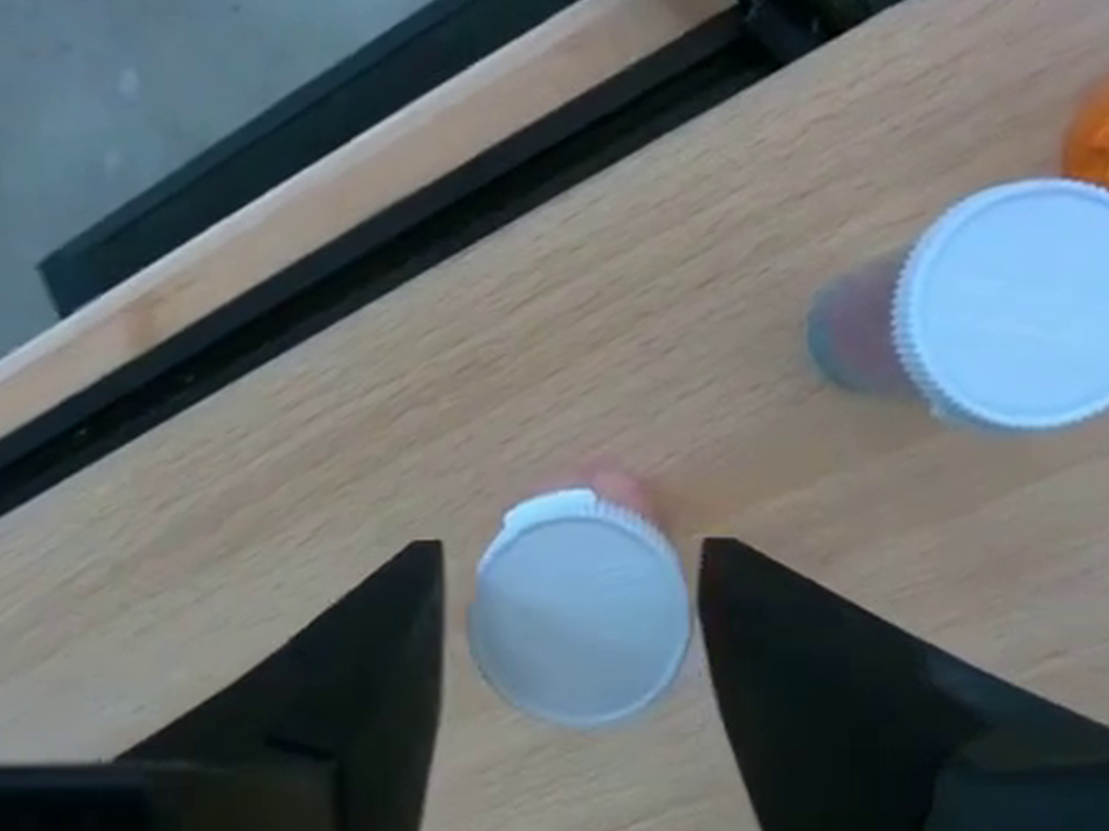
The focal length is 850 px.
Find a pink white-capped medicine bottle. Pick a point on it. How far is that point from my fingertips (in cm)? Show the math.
Where the fingertips would meet: at (595, 585), depth ≈ 10.9 cm
Pink white-capped medicine bottle: at (577, 611), depth ≈ 9.9 cm
Ahead = object depth − fingertip depth = 9.9 − 10.9 = -1.0 cm
Right of the fingertips ≈ -0.3 cm
Down from the fingertips ≈ 0.1 cm
Straight-line distance = √(ahead² + right² + down²) = √((-1.0)² + (-0.3)² + 0.1²) = 1.0 cm
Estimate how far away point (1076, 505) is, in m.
0.148
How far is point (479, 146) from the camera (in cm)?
19.4
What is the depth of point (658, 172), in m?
0.153
